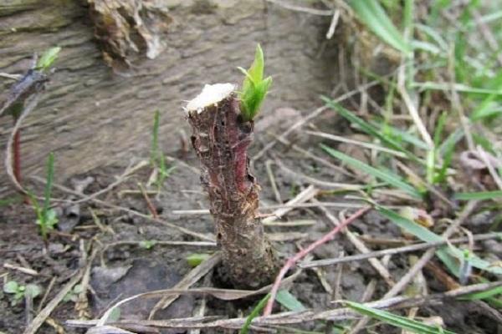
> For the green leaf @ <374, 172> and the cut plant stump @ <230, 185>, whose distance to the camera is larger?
The green leaf is the farther one.
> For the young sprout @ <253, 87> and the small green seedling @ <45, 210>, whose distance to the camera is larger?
The small green seedling is the farther one.
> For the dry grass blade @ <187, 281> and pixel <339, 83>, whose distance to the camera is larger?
Pixel <339, 83> is the farther one.
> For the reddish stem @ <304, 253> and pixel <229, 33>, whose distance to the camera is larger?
Pixel <229, 33> is the farther one.
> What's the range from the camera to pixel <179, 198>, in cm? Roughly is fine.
32 cm or so.
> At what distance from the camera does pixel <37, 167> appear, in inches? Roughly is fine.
I'd estimate 12 in.
